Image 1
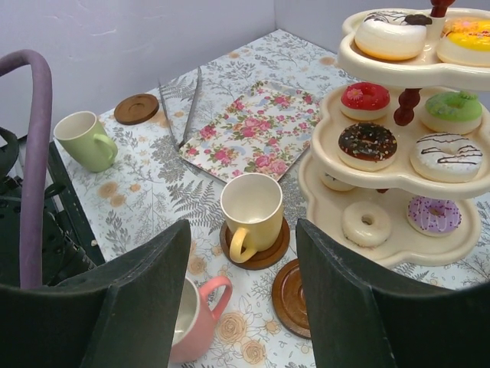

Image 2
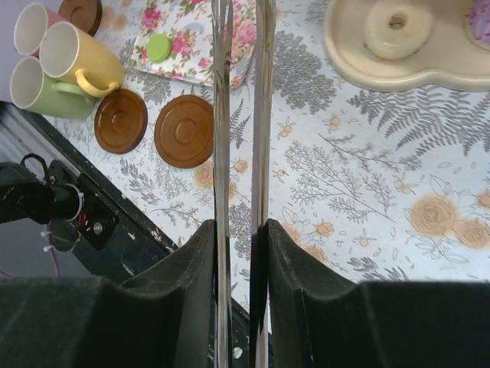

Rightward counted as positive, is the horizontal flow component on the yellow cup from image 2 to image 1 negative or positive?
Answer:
positive
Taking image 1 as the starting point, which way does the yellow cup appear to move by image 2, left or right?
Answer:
left
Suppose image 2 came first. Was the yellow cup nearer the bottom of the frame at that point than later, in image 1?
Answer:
no
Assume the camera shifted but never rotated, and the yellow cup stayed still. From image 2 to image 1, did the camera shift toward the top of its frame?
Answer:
yes
